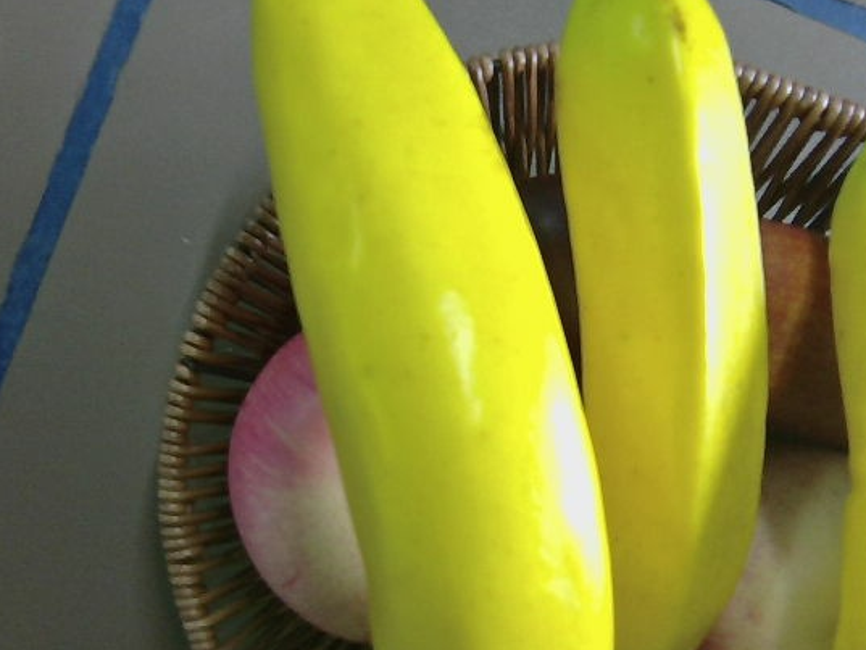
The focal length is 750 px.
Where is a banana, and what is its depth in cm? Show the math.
Location: (652, 136)
Edge pixels: (582, 337), (765, 320)
Size in pixels = sqrt((765 - 582)^2 + (337 - 320)^2) = 184 px
Actual size: about 3.4 cm
Depth = focal length * actual size / size in pixels = 750 * 3.4 / 184 = 13.9 cm
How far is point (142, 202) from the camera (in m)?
0.237
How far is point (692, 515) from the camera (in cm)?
14.0
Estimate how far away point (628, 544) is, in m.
0.144
